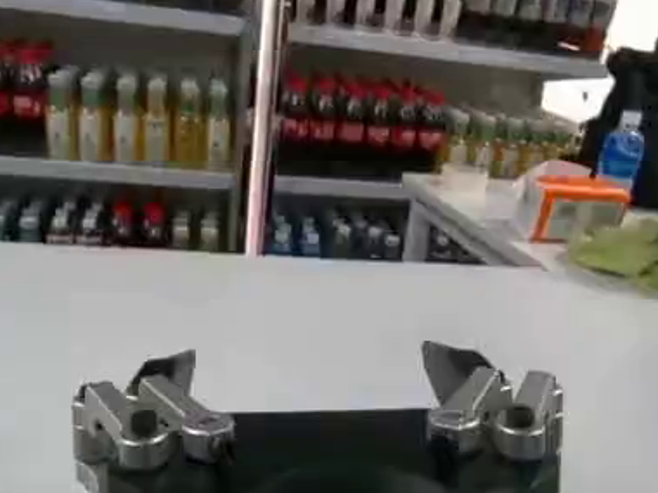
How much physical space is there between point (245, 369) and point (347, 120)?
1.076 metres

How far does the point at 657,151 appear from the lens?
1271mm

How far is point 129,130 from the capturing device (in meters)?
1.307

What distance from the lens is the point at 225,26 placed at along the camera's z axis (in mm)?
1290

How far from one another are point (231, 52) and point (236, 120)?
1.275 ft

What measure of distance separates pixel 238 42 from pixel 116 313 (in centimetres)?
130.7

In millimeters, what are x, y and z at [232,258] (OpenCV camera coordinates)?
(-112, 14, 659)

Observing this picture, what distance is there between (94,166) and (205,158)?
25.6 centimetres

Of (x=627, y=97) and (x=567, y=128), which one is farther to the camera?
(x=567, y=128)

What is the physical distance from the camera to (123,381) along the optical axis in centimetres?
40.0

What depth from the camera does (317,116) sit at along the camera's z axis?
55.61 inches

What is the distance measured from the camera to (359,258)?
1.531 metres

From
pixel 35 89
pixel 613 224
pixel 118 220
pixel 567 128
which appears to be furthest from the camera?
pixel 567 128

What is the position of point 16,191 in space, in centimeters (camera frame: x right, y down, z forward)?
(-82.1, -14.6, 145.2)

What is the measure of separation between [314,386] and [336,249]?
3.506ft

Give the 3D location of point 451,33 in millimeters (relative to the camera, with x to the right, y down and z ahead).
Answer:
(303, -535, 1446)

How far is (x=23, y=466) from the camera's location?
1.018 ft

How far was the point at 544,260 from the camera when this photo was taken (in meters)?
0.832

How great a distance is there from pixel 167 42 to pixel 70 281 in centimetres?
121.7

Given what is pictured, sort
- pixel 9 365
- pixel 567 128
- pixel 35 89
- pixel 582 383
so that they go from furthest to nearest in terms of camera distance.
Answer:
pixel 567 128 → pixel 35 89 → pixel 582 383 → pixel 9 365

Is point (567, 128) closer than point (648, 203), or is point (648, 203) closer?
point (648, 203)

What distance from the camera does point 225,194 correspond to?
5.131 ft
